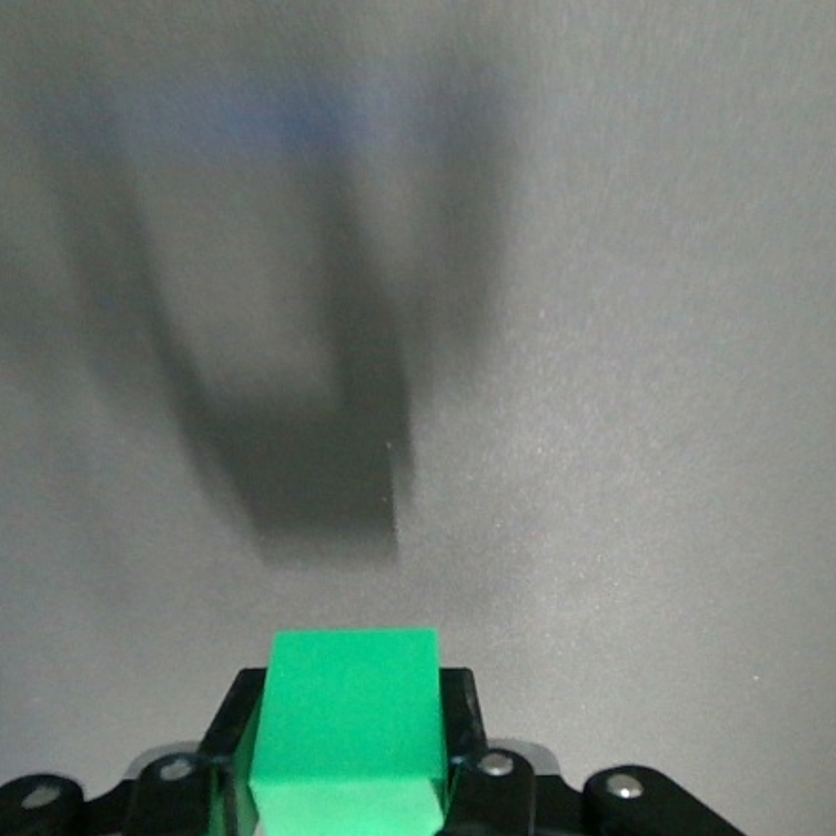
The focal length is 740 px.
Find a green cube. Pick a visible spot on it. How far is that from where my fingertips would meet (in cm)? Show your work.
Where the fingertips would meet: at (356, 742), depth ≈ 16.4 cm
Green cube: at (348, 774), depth ≈ 12.6 cm
Forward = object depth − fingertip depth = 12.6 − 16.4 = -3.8 cm
Right of the fingertips ≈ 0.1 cm
Down from the fingertips ≈ -0.9 cm
Straight-line distance = √(forward² + right² + down²) = √((-3.8)² + 0.1² + (-0.9)²) = 3.9 cm
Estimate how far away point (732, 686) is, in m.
0.22
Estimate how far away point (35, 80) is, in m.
0.13
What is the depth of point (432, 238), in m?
0.15
